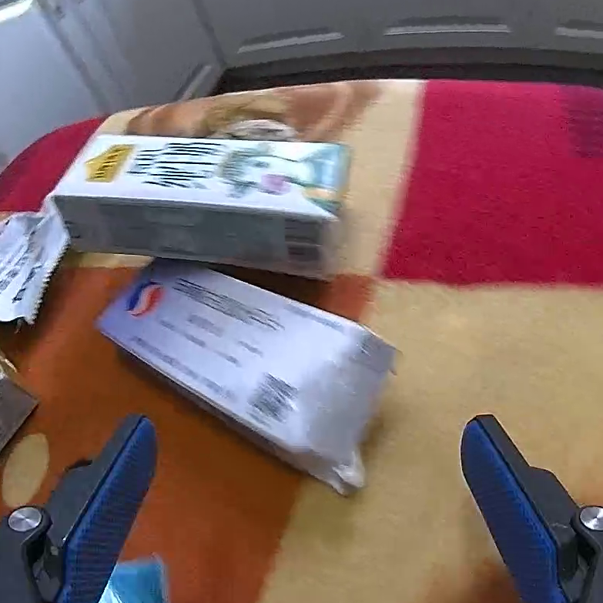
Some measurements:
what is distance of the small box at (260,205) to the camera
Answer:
16.4 cm
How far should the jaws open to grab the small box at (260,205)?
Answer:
5.0 cm
